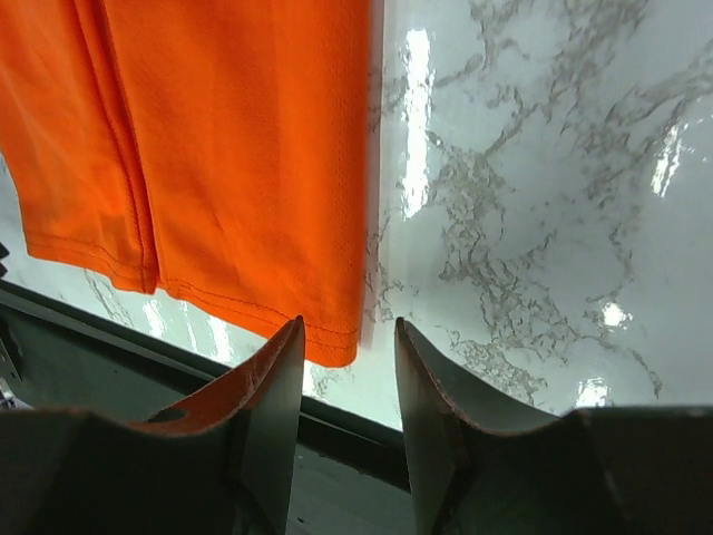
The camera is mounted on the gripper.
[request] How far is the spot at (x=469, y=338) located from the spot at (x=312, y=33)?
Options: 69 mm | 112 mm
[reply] 112 mm
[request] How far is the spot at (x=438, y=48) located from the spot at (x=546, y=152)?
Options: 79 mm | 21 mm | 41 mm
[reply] 41 mm
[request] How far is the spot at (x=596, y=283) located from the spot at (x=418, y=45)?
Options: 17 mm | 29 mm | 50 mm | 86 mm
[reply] 86 mm
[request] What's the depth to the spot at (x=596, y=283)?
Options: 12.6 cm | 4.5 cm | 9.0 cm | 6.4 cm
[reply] 12.6 cm
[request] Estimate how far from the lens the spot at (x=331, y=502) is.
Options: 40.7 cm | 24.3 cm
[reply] 24.3 cm
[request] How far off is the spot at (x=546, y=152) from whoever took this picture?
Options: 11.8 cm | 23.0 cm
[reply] 11.8 cm
